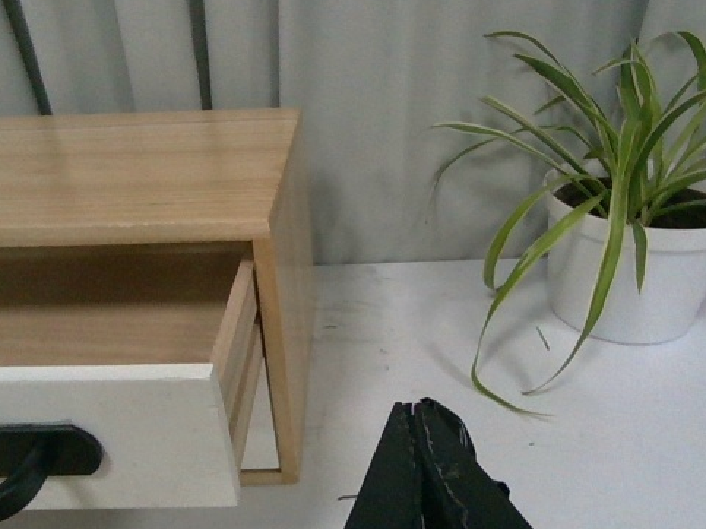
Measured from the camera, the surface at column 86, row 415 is 22.6 centimeters away.
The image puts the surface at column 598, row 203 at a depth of 53.2 centimeters.
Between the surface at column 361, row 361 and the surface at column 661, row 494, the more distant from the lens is the surface at column 361, row 361.
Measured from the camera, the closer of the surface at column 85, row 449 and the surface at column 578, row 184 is the surface at column 85, row 449.
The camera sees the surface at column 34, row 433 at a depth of 22.5 centimeters.
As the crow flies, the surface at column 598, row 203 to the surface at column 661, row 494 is 25.1 centimeters.
